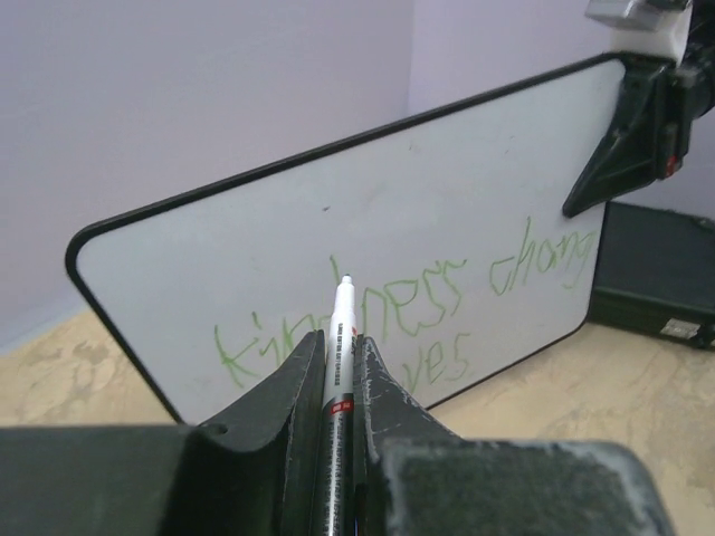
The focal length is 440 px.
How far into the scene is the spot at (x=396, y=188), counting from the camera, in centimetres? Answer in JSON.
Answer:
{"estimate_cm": 30.4}
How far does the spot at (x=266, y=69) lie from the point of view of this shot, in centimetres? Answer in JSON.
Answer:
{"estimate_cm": 65.0}
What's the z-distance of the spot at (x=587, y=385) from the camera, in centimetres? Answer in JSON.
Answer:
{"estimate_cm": 48.9}
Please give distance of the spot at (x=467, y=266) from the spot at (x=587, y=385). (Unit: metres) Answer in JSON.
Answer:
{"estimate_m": 0.242}
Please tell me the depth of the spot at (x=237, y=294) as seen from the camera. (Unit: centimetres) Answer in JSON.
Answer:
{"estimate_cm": 29.7}
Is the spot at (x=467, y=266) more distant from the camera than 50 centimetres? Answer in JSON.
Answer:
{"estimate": false}
